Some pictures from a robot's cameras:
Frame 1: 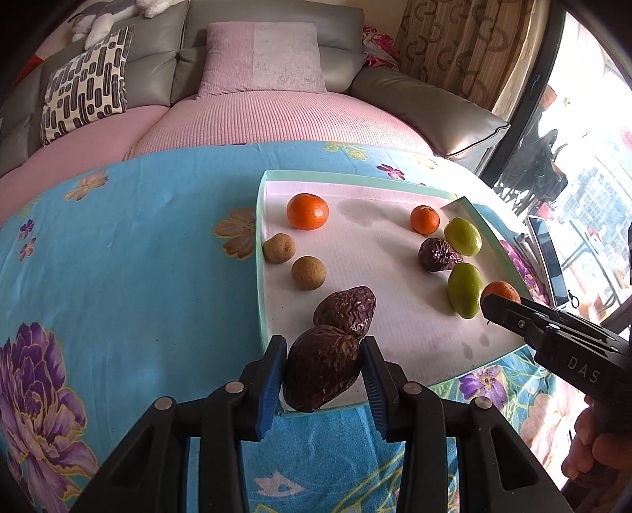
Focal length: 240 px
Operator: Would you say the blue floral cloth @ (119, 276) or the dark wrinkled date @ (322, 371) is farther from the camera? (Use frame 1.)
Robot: blue floral cloth
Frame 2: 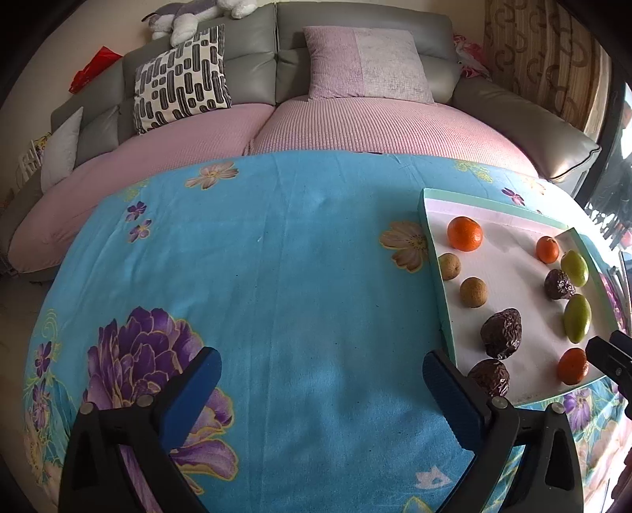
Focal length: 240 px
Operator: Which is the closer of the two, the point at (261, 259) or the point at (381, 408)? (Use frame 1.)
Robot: point at (381, 408)
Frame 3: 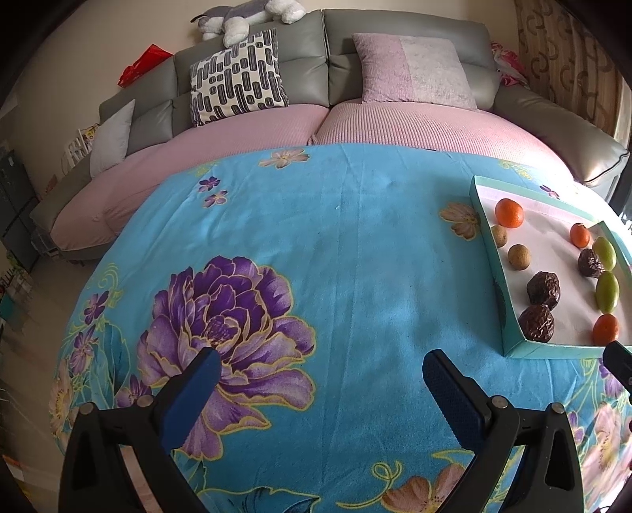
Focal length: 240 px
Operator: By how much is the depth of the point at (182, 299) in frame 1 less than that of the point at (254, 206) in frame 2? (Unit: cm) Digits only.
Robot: 10.8
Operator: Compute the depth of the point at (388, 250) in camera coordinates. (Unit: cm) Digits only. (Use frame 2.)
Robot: 23.0
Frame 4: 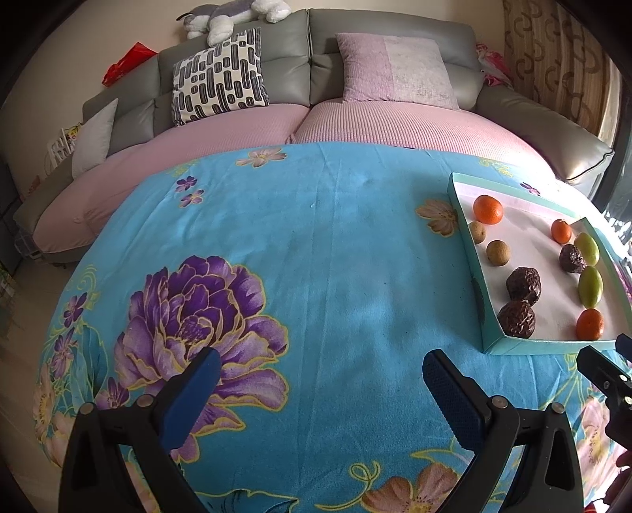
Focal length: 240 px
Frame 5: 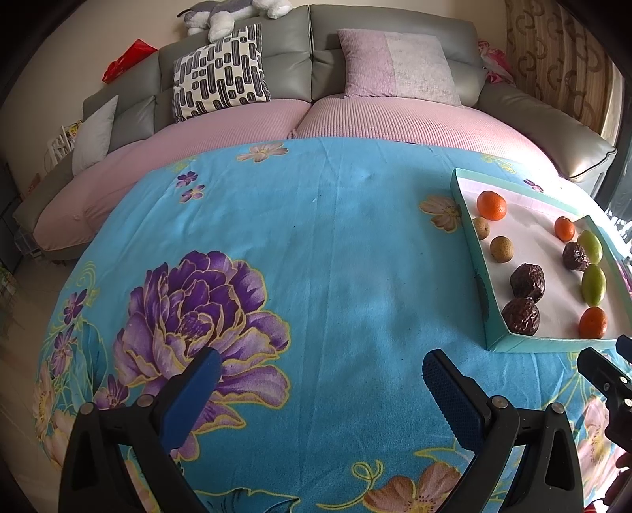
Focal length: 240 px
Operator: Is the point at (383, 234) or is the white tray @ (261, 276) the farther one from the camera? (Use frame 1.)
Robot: point at (383, 234)
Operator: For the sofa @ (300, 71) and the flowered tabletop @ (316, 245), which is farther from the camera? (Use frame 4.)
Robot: sofa
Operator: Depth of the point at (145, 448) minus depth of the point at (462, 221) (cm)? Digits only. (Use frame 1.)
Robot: -20.1
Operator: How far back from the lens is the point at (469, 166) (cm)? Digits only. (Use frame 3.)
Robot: 31.6
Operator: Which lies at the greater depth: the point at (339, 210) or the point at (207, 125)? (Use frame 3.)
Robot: point at (207, 125)
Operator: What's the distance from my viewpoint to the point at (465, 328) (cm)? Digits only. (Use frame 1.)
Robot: 19.8
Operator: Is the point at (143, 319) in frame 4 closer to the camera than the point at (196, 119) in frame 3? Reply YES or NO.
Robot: YES
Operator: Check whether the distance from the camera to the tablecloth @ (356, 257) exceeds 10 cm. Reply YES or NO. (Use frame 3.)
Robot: YES
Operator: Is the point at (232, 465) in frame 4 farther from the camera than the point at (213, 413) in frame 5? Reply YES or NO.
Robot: NO
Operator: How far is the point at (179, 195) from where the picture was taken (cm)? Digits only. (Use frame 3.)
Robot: 35.1
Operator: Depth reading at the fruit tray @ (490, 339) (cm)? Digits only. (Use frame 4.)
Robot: 14.3
